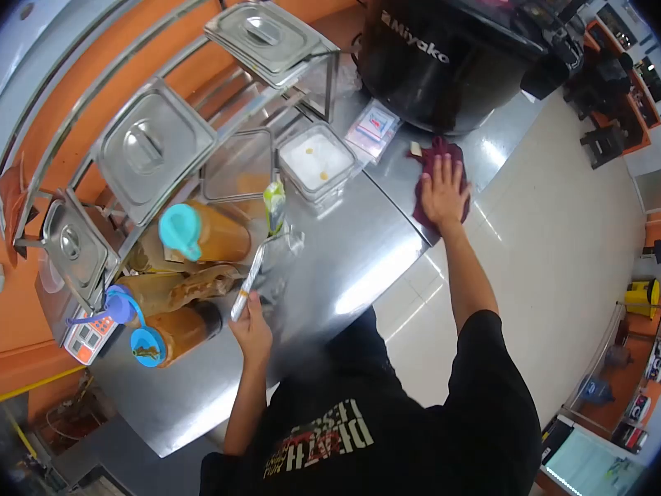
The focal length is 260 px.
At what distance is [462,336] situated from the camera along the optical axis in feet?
1.093

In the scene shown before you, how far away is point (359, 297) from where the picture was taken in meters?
1.042

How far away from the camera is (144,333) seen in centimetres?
26.6

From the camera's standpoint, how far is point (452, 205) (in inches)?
19.03

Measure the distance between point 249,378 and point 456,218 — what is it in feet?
1.585

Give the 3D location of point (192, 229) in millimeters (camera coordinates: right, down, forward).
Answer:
(-170, -23, 281)

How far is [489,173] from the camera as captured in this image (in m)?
0.534

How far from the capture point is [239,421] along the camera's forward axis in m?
0.329

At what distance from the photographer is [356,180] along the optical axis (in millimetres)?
518

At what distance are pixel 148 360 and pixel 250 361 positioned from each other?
6.51 inches

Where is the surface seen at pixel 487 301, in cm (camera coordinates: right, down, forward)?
(25.8, 8.7, 35.4)

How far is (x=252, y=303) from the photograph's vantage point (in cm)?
37.7

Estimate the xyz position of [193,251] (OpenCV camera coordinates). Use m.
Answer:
(-0.170, 0.004, 0.284)

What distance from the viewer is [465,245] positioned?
42.8cm
